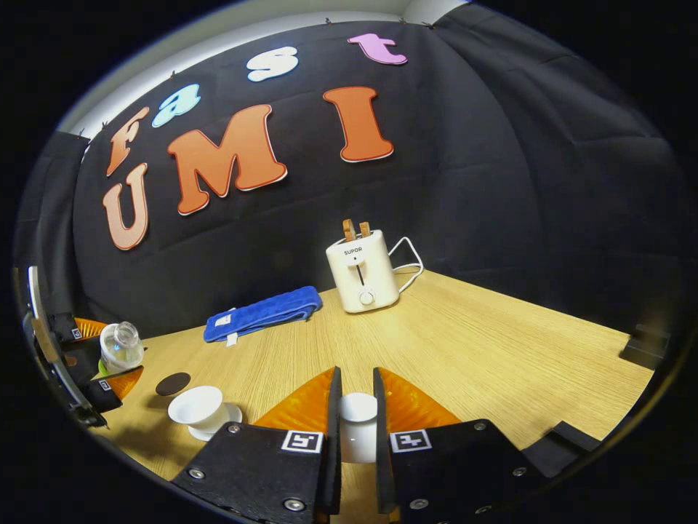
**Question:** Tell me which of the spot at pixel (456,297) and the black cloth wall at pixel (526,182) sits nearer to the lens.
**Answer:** The spot at pixel (456,297) is closer.

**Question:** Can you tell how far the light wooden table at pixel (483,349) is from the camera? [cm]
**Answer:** Around 22.0 cm.

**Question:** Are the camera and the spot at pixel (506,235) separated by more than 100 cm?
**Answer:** no

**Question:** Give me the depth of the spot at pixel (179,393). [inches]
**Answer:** 9.9 in from the camera.

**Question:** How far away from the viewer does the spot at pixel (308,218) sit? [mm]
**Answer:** 659 mm from the camera.

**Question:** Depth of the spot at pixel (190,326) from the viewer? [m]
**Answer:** Roughly 0.670 m.

